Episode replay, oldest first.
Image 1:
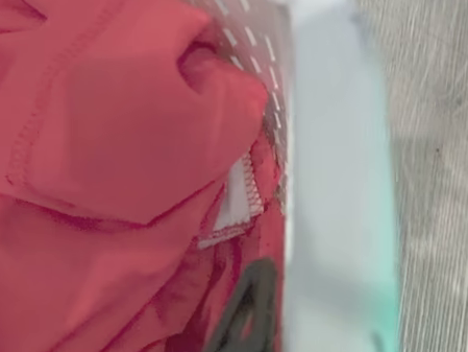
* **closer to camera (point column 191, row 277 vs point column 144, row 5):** Point column 144, row 5
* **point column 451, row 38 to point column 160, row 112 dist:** 7.9 inches
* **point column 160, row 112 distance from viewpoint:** 4.9 inches
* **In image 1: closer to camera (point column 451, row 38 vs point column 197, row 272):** Point column 197, row 272
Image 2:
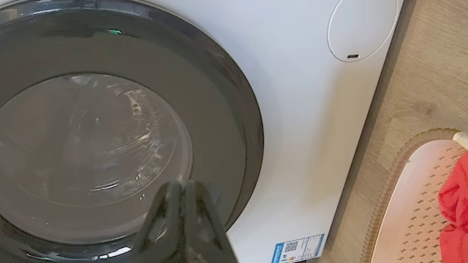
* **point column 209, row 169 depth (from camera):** 22.7 inches
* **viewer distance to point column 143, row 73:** 18.1 inches
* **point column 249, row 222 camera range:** 27.7 inches
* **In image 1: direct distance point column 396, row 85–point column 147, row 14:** 7.1 inches
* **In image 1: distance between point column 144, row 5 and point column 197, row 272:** 3.0 inches
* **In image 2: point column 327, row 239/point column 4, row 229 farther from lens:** Point column 327, row 239
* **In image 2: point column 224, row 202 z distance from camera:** 24.0 inches
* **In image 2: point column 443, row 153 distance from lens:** 17.1 inches
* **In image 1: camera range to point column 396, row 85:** 10.6 inches
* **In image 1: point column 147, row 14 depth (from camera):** 4.8 inches
